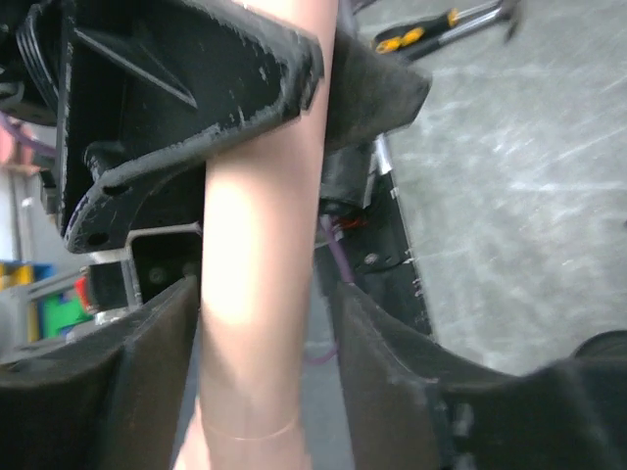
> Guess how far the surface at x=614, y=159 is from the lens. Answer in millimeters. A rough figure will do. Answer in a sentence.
It's 444 millimeters away.
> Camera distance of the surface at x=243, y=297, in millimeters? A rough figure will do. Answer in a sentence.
It's 126 millimeters away.
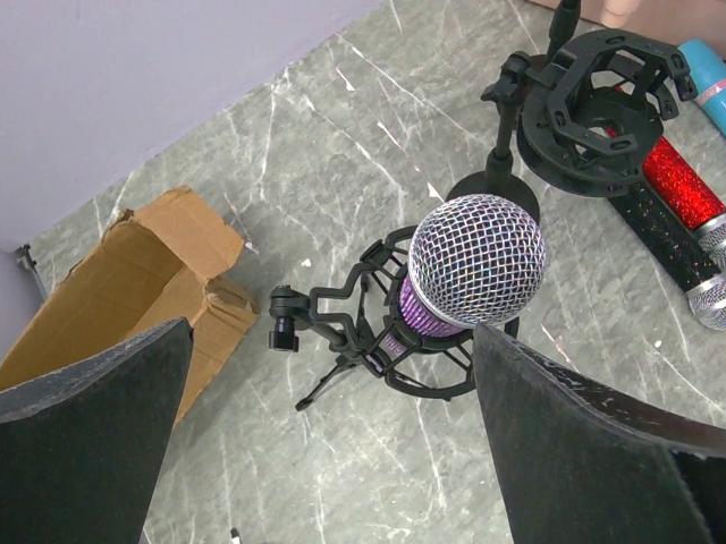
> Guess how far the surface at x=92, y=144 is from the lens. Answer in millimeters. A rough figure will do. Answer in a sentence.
It's 632 millimeters away.
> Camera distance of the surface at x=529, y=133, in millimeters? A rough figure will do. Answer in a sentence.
It's 308 millimeters away.
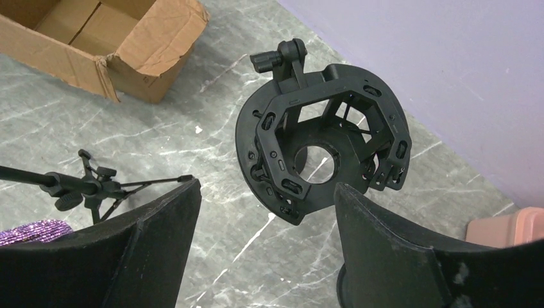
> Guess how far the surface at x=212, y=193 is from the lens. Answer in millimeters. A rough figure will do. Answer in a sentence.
It's 422 millimeters away.
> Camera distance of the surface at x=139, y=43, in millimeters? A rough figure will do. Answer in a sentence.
It's 327 millimeters away.
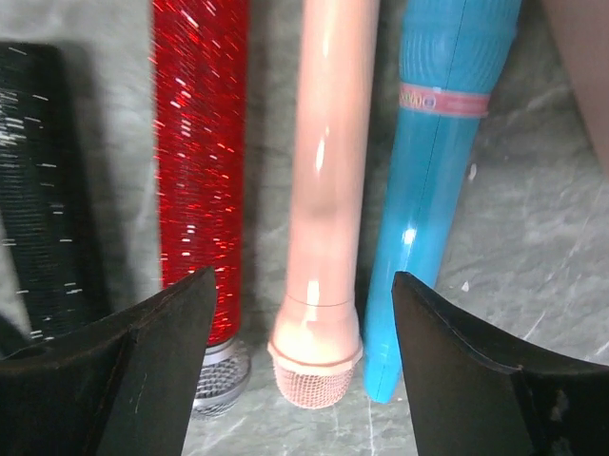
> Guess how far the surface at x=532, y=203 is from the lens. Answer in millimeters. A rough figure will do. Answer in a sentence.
It's 214 millimeters away.
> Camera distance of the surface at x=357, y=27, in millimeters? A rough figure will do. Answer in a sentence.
It's 160 millimeters away.
